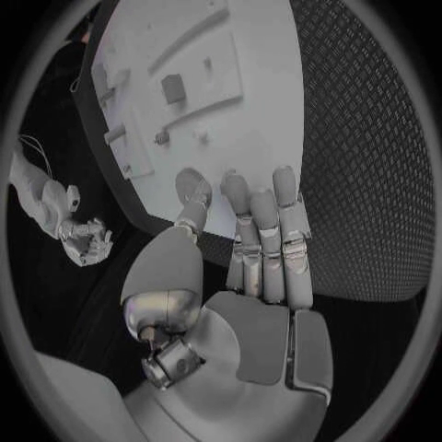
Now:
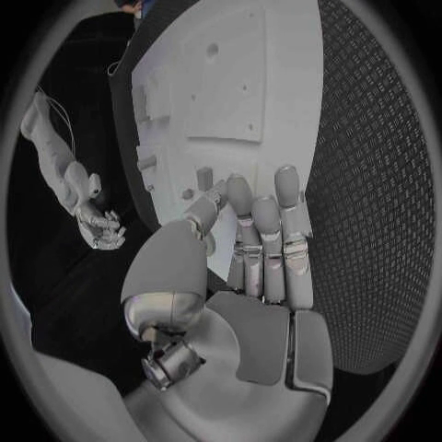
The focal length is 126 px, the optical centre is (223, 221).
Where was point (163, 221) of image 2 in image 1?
[149, 207]
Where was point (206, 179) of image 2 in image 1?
[174, 87]
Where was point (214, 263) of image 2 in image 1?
[212, 219]
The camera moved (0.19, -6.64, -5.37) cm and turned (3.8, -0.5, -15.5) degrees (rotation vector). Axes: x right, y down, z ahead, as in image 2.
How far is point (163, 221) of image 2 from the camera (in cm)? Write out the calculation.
Same point in image 1: (149, 207)
Lens distortion: too large to triangulate
Depth by eye ≈ 37.4 cm
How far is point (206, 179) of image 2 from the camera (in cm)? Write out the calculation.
Same point in image 1: (174, 87)
Lens distortion: too large to triangulate
Depth by eye ≈ 15.3 cm
